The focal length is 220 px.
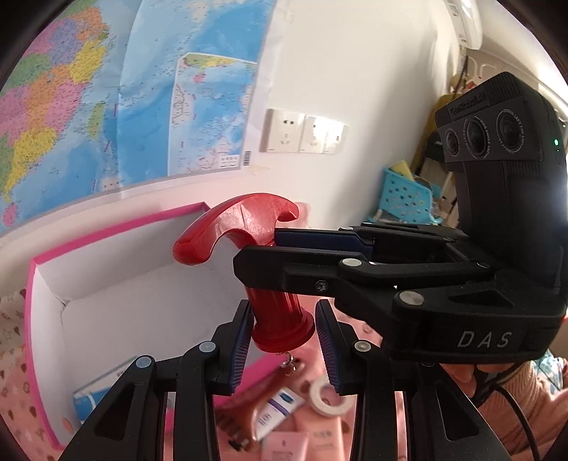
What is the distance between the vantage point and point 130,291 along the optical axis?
0.28m

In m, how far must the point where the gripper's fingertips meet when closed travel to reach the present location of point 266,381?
0.17

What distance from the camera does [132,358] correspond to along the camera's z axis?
0.20 metres

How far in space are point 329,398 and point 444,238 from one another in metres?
0.24

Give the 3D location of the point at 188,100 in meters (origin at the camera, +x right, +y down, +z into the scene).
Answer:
(-0.134, -0.208, 0.230)

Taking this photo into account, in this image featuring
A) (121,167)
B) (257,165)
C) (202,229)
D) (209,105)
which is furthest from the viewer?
(257,165)

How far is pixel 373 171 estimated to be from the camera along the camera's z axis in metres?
0.70

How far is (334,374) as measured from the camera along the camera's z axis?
0.241 feet

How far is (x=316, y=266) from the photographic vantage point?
80 mm

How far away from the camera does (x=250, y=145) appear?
0.35 metres

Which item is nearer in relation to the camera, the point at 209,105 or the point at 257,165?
the point at 209,105

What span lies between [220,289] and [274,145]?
0.28m

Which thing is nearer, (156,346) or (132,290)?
(156,346)

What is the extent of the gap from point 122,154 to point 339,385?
327mm

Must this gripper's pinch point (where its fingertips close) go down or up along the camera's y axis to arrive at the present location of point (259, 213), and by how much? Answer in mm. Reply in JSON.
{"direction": "up", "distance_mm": 52}

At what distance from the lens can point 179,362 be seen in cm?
7.1

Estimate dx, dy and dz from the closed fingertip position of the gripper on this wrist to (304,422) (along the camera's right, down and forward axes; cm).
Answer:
(2.3, 16.5, 6.3)

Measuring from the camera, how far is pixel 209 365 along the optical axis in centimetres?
7.0

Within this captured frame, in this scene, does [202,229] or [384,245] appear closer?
[202,229]

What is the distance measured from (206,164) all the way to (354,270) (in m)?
0.32

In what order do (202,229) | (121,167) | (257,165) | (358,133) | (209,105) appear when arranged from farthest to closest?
(358,133) > (257,165) > (209,105) > (121,167) > (202,229)

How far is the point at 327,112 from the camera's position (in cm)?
41.3

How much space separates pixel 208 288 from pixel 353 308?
297 millimetres

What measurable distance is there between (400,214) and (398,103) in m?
0.44

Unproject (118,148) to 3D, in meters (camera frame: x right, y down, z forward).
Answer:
(-0.218, -0.132, 0.202)

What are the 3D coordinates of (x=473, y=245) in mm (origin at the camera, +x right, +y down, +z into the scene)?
(102, -2, 85)

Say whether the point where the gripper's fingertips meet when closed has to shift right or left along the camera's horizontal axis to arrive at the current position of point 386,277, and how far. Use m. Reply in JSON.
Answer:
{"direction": "right", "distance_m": 0.031}
